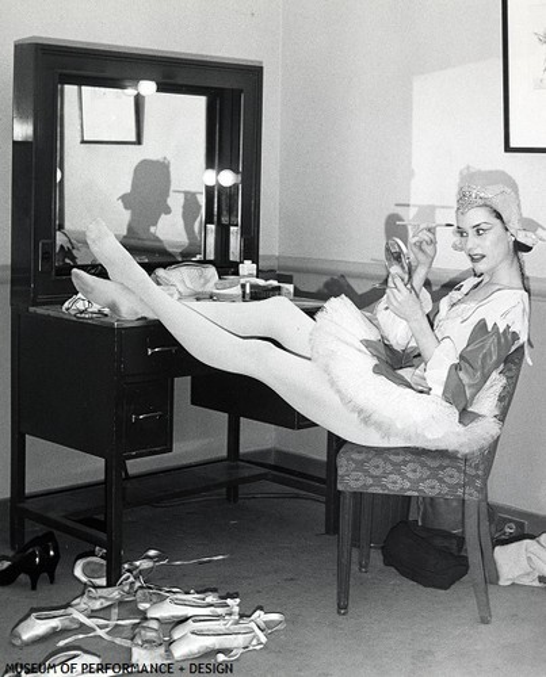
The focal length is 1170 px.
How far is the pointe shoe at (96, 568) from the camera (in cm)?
382.2
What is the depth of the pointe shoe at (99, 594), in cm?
354.7
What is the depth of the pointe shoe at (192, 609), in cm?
342.0
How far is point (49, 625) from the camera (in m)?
3.271
